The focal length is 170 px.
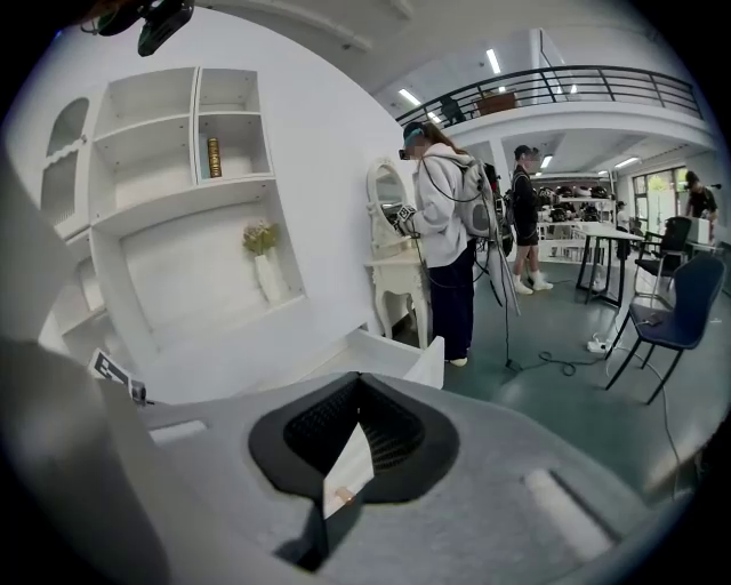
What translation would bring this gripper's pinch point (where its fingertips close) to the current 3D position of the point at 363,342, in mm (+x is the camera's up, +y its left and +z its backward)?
(-97, -11, -364)

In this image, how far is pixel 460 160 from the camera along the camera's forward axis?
672mm

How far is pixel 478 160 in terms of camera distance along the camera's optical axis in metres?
0.66

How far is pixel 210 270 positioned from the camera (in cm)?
62.3

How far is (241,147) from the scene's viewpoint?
61.7cm

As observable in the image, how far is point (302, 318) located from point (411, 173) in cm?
196.3

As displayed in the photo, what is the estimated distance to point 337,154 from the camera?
1050 millimetres

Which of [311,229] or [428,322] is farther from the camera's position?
[428,322]

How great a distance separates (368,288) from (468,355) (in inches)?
36.45

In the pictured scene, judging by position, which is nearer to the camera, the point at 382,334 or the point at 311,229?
the point at 311,229

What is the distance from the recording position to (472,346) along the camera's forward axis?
1189mm

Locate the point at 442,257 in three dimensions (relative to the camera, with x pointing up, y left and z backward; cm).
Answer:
(16.0, -41.2, -83.5)

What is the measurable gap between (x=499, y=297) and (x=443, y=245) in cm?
41.9

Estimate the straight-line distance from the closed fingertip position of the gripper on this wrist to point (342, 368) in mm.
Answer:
388

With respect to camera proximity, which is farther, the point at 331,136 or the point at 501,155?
the point at 501,155

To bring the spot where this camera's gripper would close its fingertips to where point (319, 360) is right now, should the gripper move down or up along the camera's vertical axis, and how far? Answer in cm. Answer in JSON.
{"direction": "down", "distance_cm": 15.4}

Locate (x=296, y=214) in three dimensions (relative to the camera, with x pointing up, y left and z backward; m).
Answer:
(0.418, 0.369, -0.893)

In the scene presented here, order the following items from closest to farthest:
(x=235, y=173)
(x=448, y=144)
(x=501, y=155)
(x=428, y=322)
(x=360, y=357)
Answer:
(x=360, y=357), (x=235, y=173), (x=448, y=144), (x=428, y=322), (x=501, y=155)

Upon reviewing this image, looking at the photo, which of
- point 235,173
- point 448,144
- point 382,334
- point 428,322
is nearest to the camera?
point 235,173

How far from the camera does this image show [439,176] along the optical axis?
0.70 m

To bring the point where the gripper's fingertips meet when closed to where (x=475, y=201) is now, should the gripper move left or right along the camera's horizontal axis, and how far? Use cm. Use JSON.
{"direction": "right", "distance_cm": 54.5}

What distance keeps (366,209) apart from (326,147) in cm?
53.7

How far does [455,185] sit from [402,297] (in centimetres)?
112.6

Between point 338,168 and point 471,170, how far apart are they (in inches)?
33.44

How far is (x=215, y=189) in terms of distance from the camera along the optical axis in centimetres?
45.0

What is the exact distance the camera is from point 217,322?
24.02 inches

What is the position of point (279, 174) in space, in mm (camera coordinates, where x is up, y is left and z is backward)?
(461, 334, -583)
